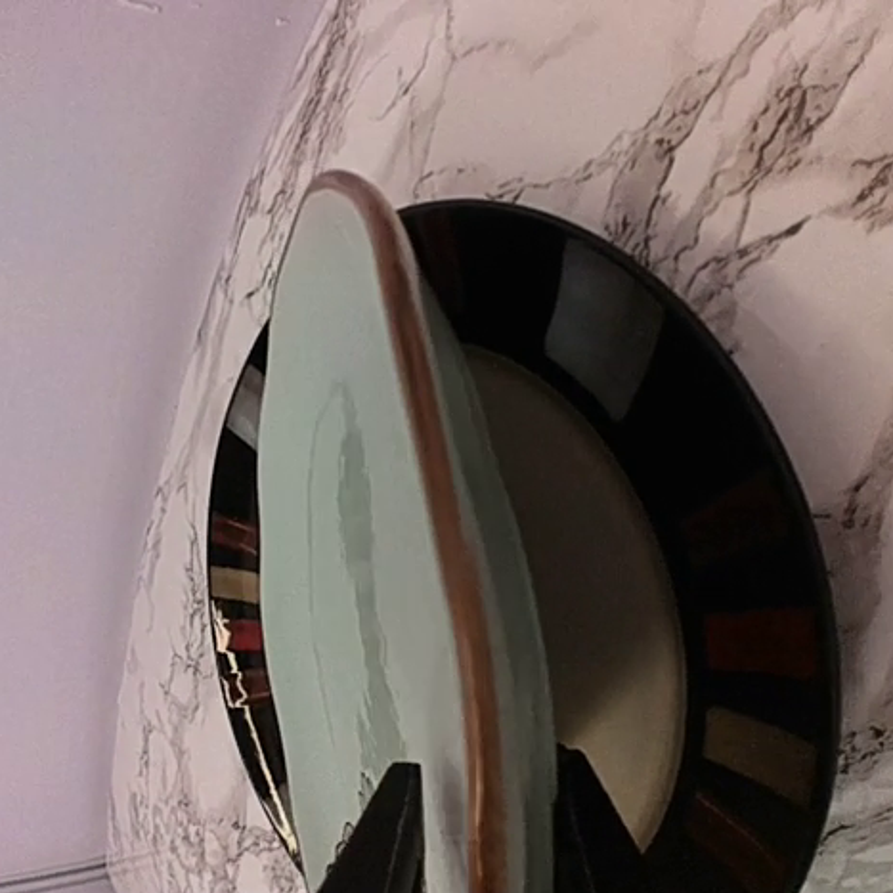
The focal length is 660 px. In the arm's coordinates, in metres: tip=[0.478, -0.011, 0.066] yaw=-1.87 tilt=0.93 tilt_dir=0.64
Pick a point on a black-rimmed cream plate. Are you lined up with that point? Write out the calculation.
Black-rimmed cream plate: at (668, 534)
Where the gripper would land if it went straight down: (620, 722)
Gap right in the image ≈ 0.010 m
Gap up in the image ≈ 0.038 m
Image right, in the arm's axes = (cos(yaw), sin(yaw)) = (cos(-1.87), sin(-1.87)) = (-0.295, -0.956)
Image up, in the arm's axes = (-sin(yaw), cos(yaw)) = (0.956, -0.295)
Move = gap right × image right + gap up × image up = 0.010 × (-0.295, -0.956) + 0.038 × (0.956, -0.295) = (0.033, -0.021) m
Goal = tip + move = (0.478, -0.011) + (0.033, -0.021) = (0.511, -0.032) m
Length of the move = √(0.033² + (-0.021)²) = 0.039 m
Lined up (within 0.02 m)? 0.039 ≥ 0.02, so no
